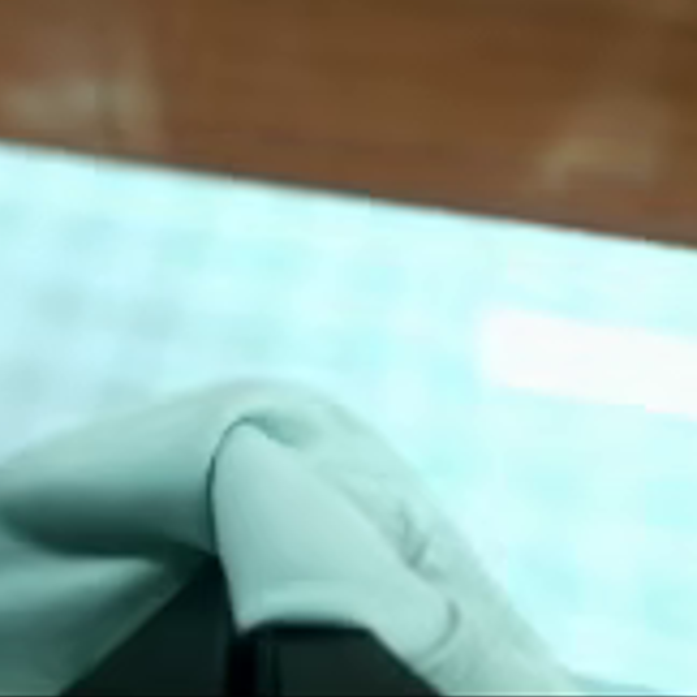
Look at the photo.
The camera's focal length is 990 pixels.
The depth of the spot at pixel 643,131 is 89.8 cm.
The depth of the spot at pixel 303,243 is 80.3 cm.
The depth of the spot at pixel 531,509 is 68.1 cm.
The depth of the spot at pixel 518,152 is 87.4 cm.
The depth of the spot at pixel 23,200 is 80.6 cm.
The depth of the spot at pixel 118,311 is 74.9 cm.
